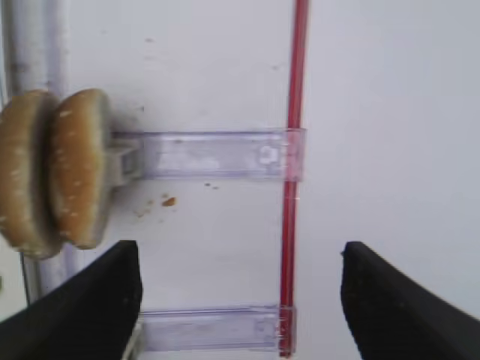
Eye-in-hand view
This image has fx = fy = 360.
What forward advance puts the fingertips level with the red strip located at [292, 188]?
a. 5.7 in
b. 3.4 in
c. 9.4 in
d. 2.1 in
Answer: a
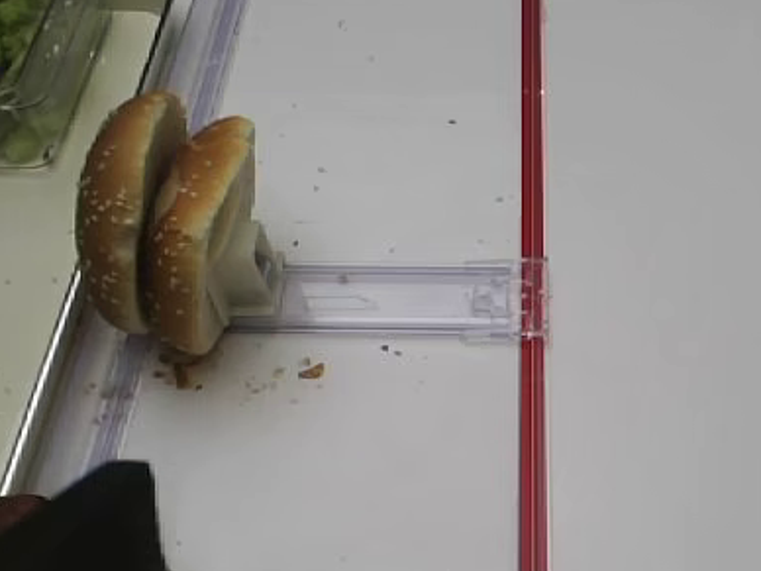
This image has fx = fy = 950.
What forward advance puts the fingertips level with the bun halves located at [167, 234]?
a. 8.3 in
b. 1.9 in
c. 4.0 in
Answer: a
